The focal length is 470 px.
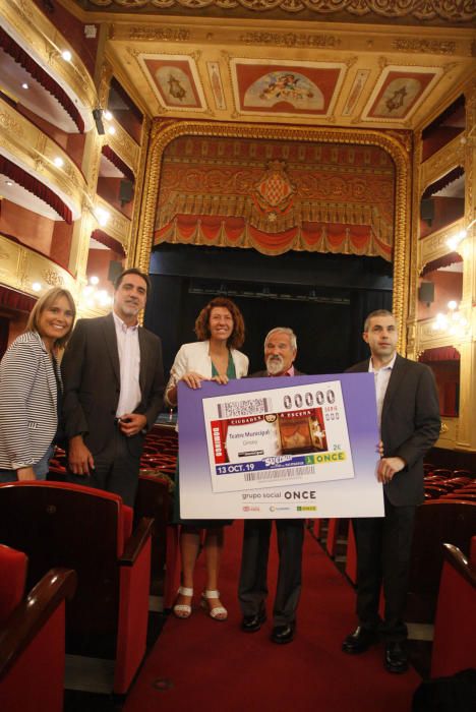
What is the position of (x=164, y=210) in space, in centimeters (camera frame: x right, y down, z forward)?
(-163, -323, 1044)

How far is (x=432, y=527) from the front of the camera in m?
2.32

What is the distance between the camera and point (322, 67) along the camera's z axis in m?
8.92

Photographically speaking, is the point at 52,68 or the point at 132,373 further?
the point at 52,68

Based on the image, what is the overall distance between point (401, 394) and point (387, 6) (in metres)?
8.74

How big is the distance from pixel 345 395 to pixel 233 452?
1.75 ft

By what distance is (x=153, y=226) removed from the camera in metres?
10.5

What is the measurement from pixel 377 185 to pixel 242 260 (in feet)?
11.6

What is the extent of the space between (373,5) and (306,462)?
9.11 meters

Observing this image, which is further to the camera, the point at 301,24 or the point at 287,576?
the point at 301,24

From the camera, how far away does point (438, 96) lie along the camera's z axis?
31.2 feet

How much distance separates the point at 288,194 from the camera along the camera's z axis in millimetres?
10297

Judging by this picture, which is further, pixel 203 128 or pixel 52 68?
pixel 203 128

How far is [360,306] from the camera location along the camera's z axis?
1238 centimetres

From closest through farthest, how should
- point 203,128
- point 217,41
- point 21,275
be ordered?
point 21,275, point 217,41, point 203,128

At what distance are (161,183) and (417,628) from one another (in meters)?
10.1

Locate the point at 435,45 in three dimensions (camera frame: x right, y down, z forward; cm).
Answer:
(346, -544, 824)

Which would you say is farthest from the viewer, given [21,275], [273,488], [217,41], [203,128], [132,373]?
[203,128]

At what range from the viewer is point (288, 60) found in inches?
347

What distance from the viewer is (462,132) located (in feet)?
30.3

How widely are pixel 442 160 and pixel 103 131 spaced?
671 cm

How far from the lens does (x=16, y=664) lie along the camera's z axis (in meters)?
1.01

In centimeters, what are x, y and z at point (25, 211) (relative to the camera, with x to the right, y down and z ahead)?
(-397, -271, 882)
